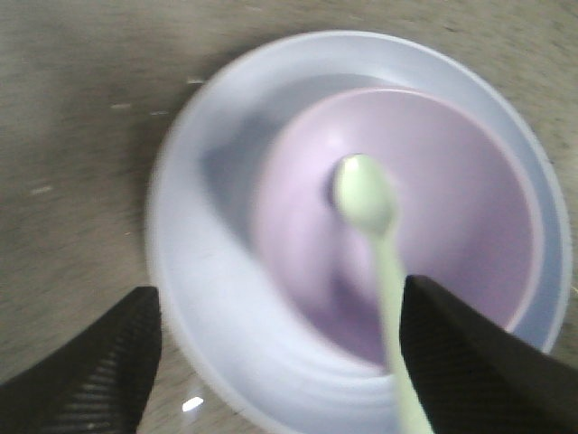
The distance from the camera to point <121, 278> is 23.9 cm.
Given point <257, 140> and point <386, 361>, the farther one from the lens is point <257, 140>.
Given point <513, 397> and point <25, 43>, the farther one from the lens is point <25, 43>.
